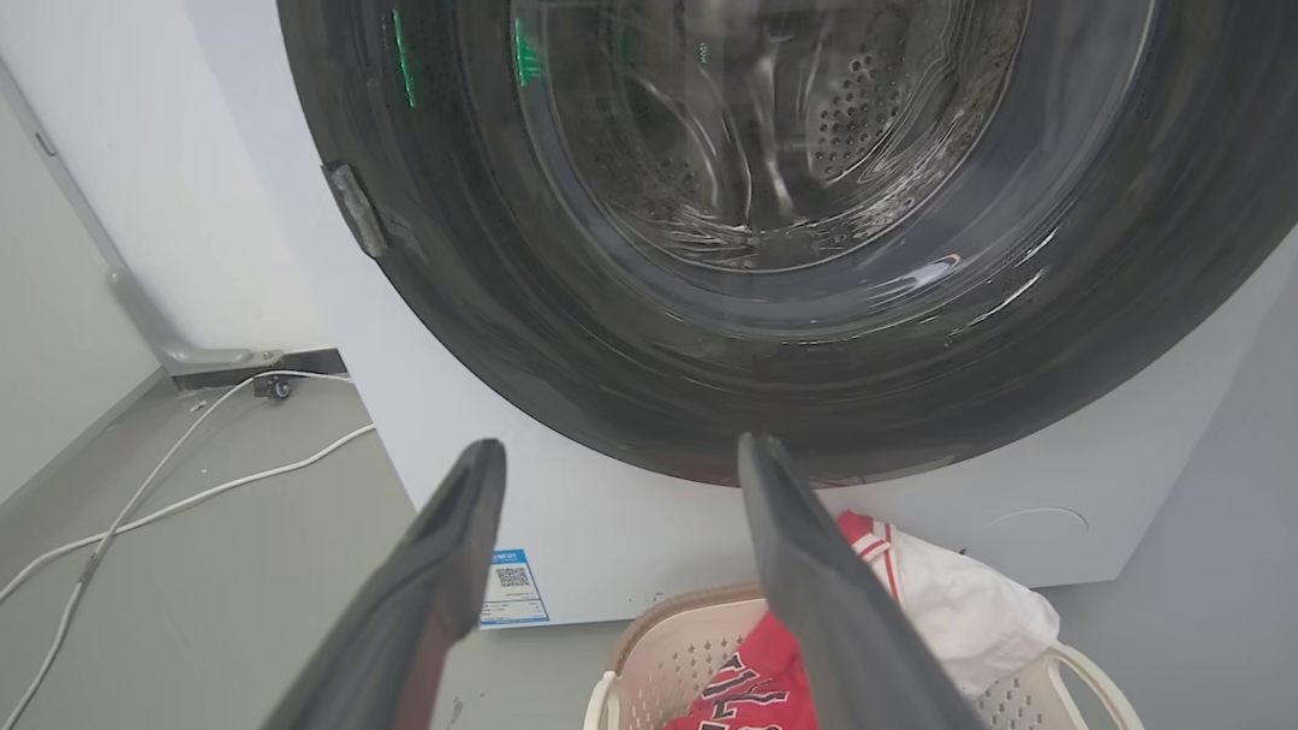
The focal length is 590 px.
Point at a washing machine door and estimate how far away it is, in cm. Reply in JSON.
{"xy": [849, 357], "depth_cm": 35.3}
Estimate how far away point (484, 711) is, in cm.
54.3
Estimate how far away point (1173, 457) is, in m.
0.439
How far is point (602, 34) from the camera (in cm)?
30.8
